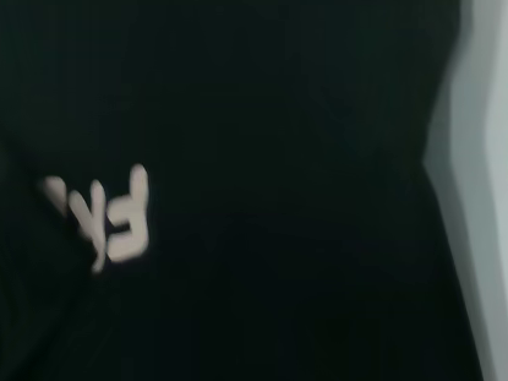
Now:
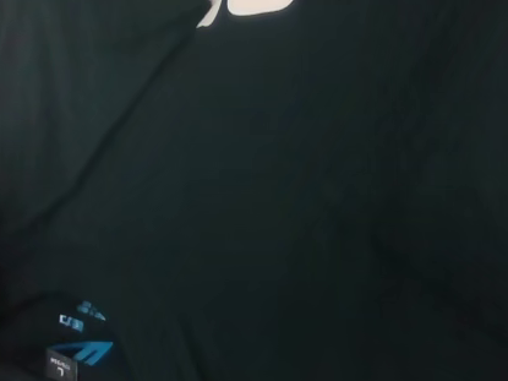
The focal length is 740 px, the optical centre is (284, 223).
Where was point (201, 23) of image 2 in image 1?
[93, 268]
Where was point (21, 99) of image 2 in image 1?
out of view
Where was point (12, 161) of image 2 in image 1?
out of view
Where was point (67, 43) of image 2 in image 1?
[10, 299]
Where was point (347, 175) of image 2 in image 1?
[193, 362]
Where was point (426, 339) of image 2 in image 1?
out of view
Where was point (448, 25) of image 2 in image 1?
[233, 249]
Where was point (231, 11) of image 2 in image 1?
[111, 258]
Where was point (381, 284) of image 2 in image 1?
out of view
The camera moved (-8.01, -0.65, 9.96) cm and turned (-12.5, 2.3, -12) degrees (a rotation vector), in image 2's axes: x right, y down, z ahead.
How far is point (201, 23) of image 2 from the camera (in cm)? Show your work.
In image 1: (93, 268)
Lens distortion: small
Corrected for the turn = (93, 268) rotated by (12.5, -2.3, 12) degrees = (69, 61)
Shift in x = 69 - 201 = -132 px
Pixels from centre = 69 - 284 = -215 px
Depth = (focal length * move right - pixels from centre * move ahead) / shift = (740 * (-8.01) - (-215) * 9.96) / (-132) = (-5927.4 - (-2141.4)) / (-132) = -3786 / (-132) = 28.7 cm
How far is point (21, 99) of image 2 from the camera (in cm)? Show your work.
In image 1: out of view, so can't triangulate
Estimated depth: about 35.5 cm
